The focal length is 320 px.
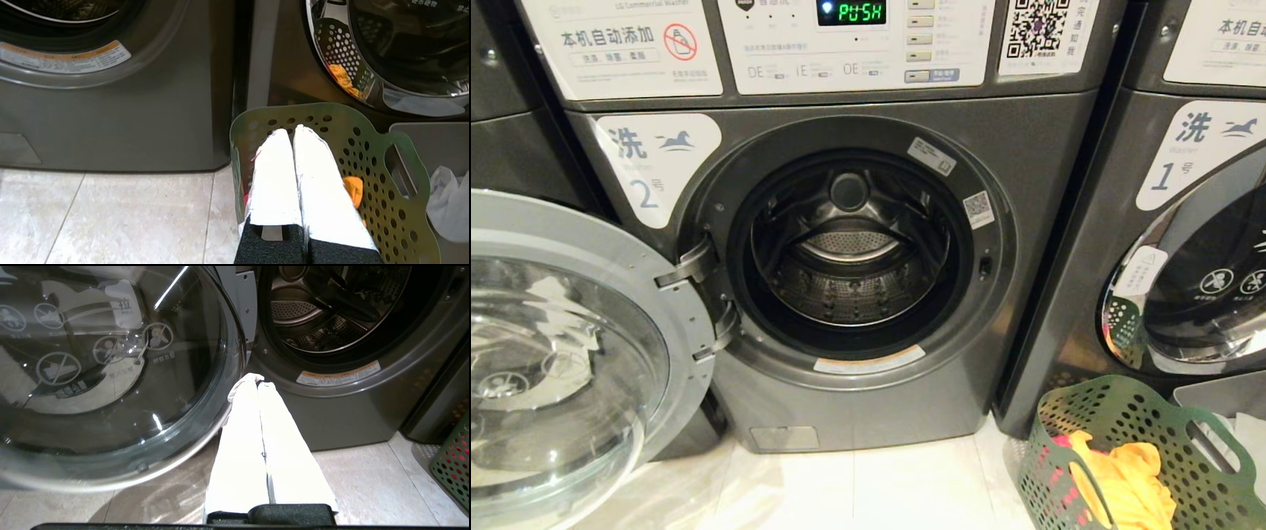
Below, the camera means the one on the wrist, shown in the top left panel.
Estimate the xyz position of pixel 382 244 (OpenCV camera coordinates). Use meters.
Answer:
(0.278, 0.212, 0.575)

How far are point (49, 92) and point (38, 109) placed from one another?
0.07 metres

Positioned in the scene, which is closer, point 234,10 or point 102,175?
point 234,10

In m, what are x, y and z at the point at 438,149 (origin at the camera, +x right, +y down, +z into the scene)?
(0.463, 0.038, 0.695)

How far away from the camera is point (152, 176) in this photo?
0.89 meters

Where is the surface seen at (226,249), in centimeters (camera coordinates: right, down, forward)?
(-1.9, 27.6, 75.2)

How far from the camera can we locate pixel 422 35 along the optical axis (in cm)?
55.7

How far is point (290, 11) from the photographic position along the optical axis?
0.53 m

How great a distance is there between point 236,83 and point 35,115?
437 mm

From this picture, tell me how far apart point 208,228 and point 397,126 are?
490 millimetres

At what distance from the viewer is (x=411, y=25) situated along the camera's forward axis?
1.769 ft

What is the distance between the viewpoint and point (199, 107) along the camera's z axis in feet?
2.39

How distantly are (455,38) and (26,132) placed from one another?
91.2 centimetres

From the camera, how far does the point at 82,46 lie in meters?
0.66

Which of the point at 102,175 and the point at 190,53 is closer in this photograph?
the point at 190,53

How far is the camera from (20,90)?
688 mm

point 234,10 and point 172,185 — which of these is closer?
point 234,10

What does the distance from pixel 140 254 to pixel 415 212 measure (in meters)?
0.58

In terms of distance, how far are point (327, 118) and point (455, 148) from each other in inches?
12.52

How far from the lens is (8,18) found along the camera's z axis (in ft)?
2.22

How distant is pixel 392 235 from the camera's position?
0.54 m
